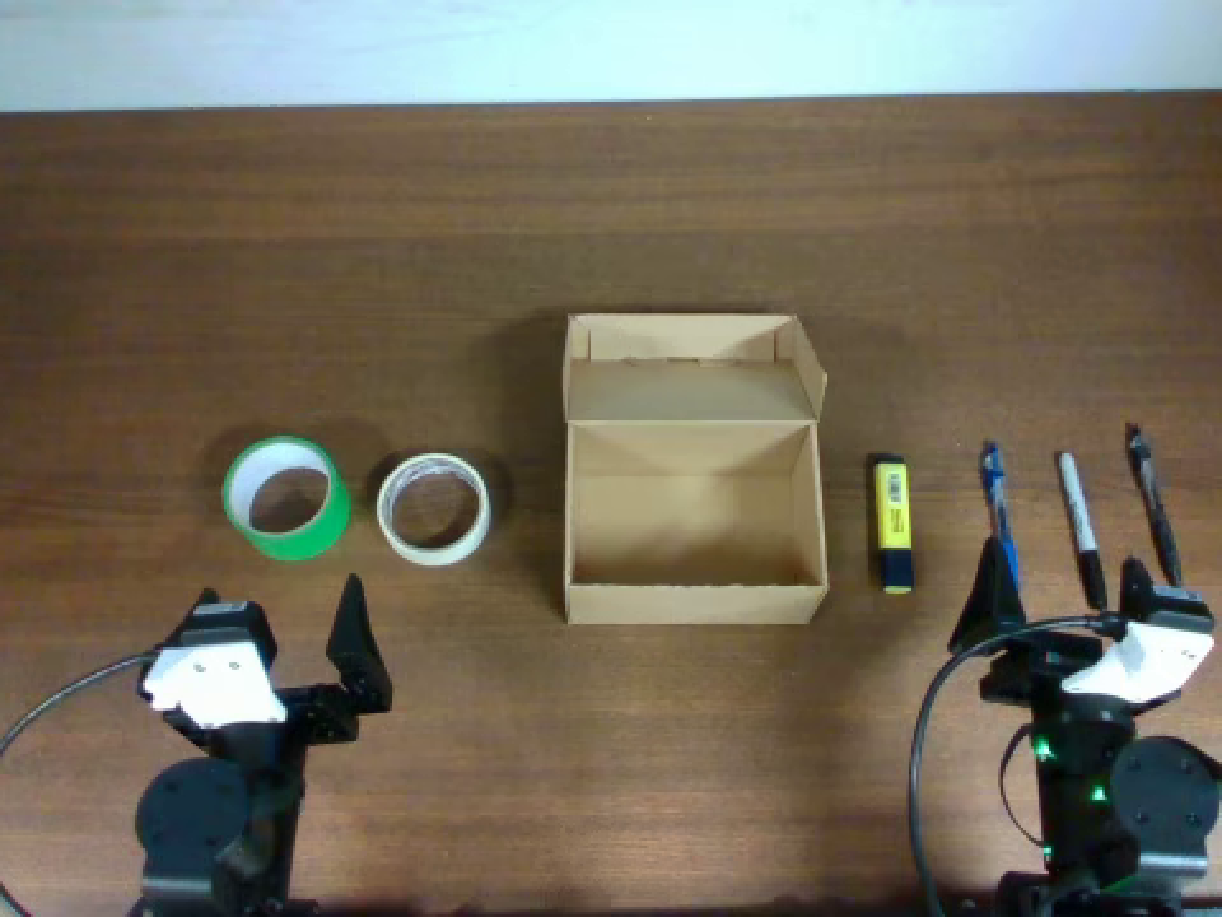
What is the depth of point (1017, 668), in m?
0.702
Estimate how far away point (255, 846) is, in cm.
60.7
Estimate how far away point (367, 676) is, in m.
0.710
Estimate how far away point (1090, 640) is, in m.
0.703
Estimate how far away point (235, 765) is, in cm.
59.9
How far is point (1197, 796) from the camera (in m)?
0.594
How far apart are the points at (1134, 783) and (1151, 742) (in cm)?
2.6
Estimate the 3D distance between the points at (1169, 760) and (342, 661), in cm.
46.5
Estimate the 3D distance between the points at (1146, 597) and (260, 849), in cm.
56.3
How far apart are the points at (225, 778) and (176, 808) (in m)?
0.027
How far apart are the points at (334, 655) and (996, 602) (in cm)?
40.2
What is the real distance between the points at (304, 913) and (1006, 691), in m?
0.451
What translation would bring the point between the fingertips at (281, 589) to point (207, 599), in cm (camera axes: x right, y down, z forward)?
-4.8, 0.6, -0.3
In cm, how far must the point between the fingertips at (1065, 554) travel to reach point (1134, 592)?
5.3
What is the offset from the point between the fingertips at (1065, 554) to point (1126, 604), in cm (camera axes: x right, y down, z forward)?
4.2, 3.4, 0.3
